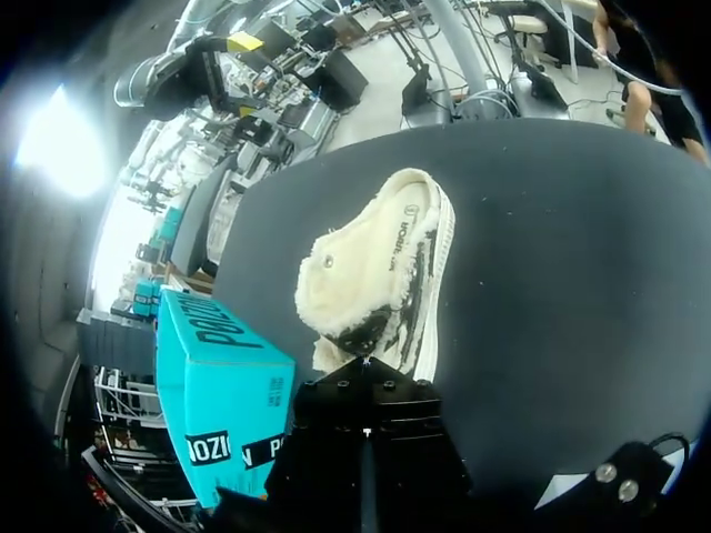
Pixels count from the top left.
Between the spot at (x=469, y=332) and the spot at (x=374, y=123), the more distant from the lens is the spot at (x=374, y=123).
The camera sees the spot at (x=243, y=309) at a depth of 42.4 cm.
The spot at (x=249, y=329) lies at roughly 38.2 cm from the camera.
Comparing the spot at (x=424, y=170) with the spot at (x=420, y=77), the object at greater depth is the spot at (x=420, y=77).
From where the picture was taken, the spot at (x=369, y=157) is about 32.8 cm away.
